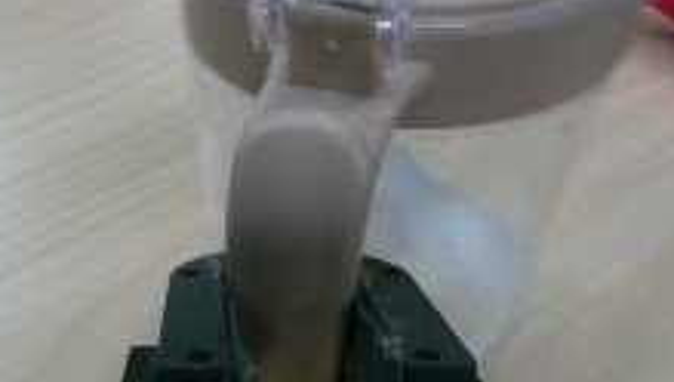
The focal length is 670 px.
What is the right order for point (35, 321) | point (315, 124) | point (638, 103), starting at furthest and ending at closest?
point (638, 103) → point (35, 321) → point (315, 124)

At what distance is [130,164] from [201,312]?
14.1 centimetres

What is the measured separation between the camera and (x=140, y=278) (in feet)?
0.585

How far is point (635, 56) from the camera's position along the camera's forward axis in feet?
0.916

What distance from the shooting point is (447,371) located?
7.7cm

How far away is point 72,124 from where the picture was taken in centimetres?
22.9

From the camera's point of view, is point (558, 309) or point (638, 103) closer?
point (558, 309)

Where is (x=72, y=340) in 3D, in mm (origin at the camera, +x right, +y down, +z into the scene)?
(-68, 38, 161)

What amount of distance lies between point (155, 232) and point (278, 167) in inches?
4.71

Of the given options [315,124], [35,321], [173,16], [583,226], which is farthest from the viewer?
[173,16]

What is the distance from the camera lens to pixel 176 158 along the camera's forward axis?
0.715 ft

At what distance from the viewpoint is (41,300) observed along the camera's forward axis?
16.9 centimetres

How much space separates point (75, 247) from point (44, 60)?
111 millimetres

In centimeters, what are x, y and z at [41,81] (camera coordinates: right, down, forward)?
(-11.4, -4.3, 24.9)

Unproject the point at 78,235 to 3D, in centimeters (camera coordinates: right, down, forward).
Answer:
(-7.6, 1.3, 18.9)

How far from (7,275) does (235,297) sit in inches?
4.52

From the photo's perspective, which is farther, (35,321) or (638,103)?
(638,103)

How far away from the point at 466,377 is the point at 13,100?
21.8 centimetres

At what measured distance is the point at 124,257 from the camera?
0.184m

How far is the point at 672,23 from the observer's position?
0.302 m

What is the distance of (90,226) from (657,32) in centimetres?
23.5

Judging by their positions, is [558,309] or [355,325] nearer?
[355,325]

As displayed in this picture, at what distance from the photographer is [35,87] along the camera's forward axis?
246mm
